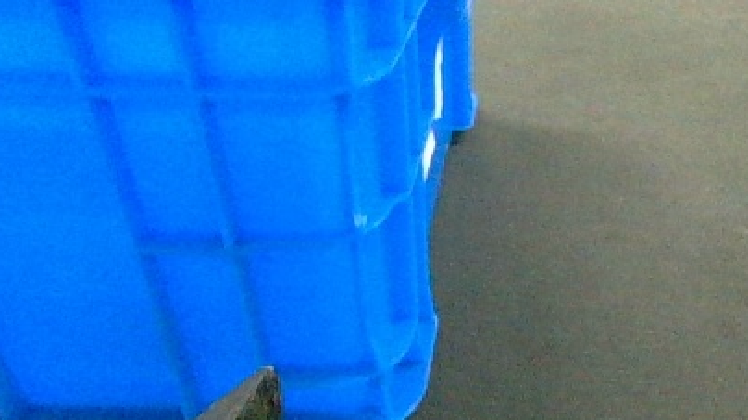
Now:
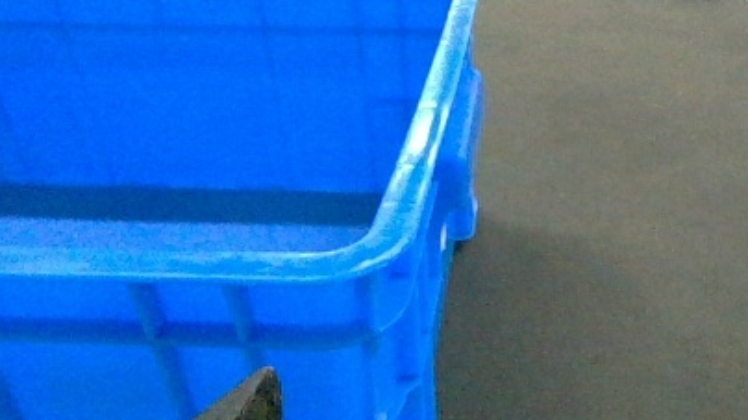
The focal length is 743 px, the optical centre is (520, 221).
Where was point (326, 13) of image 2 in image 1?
out of view
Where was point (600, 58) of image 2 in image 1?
out of view
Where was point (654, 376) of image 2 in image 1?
[672, 254]
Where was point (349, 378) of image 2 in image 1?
[319, 154]
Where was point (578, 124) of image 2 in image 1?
[583, 43]
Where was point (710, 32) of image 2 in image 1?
out of view
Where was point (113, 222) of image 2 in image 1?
hidden
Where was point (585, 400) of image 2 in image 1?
[596, 275]
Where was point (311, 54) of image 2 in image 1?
out of view
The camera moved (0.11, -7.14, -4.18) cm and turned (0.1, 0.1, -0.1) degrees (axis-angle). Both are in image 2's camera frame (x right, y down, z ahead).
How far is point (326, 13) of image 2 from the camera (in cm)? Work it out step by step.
In image 1: out of view, so can't triangulate
Depth ≈ 49.2 cm
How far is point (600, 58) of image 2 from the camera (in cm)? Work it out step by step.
In image 1: out of view, so can't triangulate
Depth ≈ 92.7 cm
